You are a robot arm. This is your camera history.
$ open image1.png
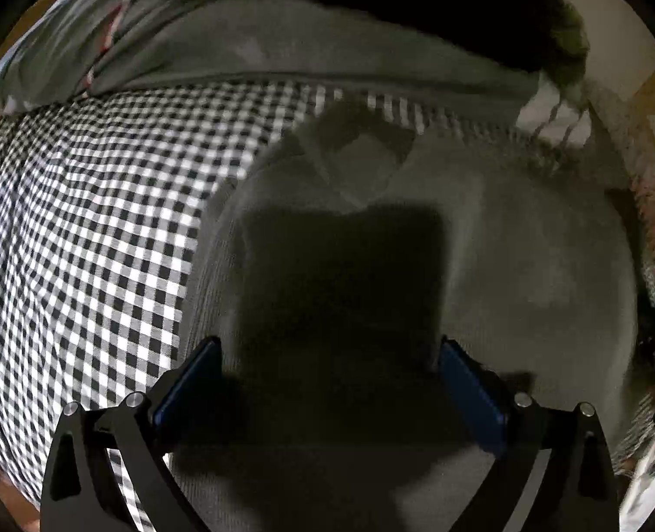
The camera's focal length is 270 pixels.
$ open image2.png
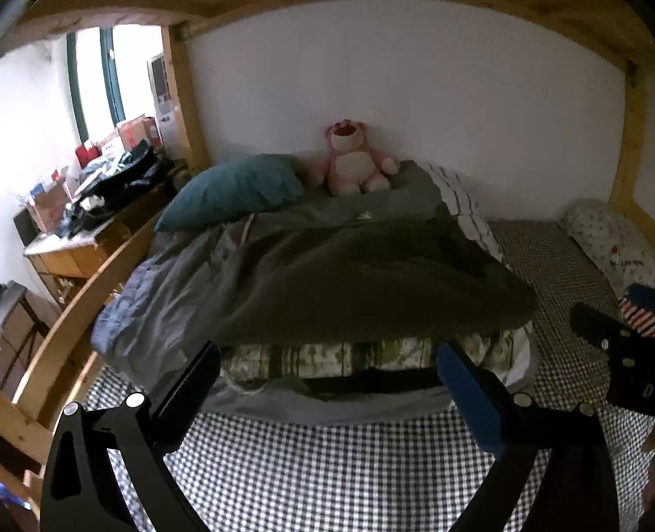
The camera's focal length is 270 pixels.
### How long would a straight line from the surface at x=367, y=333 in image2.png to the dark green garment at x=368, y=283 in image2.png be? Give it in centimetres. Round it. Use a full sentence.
The distance from the surface at x=367, y=333 in image2.png to the dark green garment at x=368, y=283 in image2.png is 7 centimetres.

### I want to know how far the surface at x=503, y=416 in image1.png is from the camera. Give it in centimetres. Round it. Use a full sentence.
The surface at x=503, y=416 in image1.png is at a depth of 6 centimetres.

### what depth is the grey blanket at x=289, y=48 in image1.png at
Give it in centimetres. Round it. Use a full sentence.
Along the camera's viewing axis, the grey blanket at x=289, y=48 in image1.png is 16 centimetres out.

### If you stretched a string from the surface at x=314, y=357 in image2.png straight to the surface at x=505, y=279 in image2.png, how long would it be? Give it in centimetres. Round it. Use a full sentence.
The distance of the surface at x=314, y=357 in image2.png from the surface at x=505, y=279 in image2.png is about 34 centimetres.

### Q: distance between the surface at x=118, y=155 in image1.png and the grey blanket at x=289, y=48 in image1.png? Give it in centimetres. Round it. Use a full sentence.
Taking depth into account, the surface at x=118, y=155 in image1.png and the grey blanket at x=289, y=48 in image1.png are 16 centimetres apart.

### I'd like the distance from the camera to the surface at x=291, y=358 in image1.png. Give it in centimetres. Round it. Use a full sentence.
The surface at x=291, y=358 in image1.png is at a depth of 12 centimetres.

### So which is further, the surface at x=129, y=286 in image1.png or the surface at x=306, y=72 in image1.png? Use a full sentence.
Between the surface at x=129, y=286 in image1.png and the surface at x=306, y=72 in image1.png, the greater distance from the camera belongs to the surface at x=306, y=72 in image1.png.

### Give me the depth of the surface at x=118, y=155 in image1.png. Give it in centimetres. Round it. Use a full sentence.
Seen from the camera, the surface at x=118, y=155 in image1.png lies at a depth of 14 centimetres.

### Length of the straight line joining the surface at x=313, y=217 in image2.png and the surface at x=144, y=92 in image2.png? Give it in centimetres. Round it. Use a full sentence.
The straight-line distance between the surface at x=313, y=217 in image2.png and the surface at x=144, y=92 in image2.png is 115 centimetres.

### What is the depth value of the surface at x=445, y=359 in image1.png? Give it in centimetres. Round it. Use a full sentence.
The camera is separated from the surface at x=445, y=359 in image1.png by 11 centimetres.

